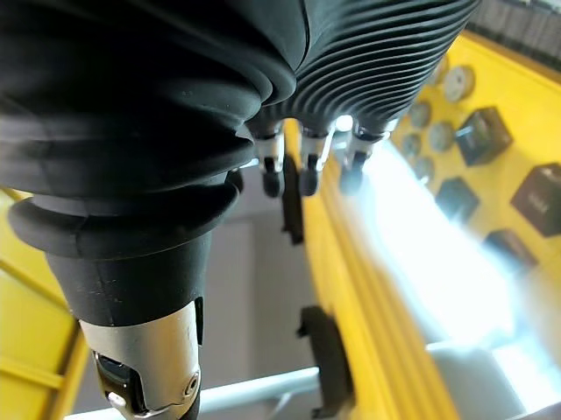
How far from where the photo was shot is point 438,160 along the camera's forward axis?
2.611ft

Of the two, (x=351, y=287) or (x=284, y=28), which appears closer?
(x=284, y=28)

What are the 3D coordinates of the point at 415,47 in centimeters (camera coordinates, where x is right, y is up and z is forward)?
(3.1, 4.0, 6.0)

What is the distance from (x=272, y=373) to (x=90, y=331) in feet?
3.318

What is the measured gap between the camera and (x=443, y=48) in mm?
64

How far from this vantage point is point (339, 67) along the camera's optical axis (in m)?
0.067

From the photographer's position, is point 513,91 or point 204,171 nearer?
point 204,171

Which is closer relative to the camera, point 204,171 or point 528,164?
point 204,171

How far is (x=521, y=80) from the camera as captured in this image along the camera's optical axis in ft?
1.728

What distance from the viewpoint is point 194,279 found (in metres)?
0.077

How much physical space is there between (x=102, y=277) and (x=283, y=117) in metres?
0.074

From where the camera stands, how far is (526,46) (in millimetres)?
680

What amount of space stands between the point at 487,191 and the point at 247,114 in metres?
0.788

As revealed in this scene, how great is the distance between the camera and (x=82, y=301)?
0.222ft

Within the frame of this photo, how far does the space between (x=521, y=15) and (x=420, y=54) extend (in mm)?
995

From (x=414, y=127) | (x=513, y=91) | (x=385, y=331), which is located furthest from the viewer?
(x=414, y=127)

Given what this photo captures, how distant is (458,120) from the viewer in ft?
2.300

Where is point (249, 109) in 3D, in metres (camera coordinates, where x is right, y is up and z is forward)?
(-0.006, 0.027, 0.061)

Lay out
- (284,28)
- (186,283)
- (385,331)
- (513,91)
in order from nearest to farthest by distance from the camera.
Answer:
(284,28) → (186,283) → (385,331) → (513,91)

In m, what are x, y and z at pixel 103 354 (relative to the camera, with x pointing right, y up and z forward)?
(-0.050, -0.038, 0.077)

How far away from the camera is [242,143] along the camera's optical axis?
0.065m

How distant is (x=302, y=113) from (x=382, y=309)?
0.766 ft

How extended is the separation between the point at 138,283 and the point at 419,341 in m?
0.255
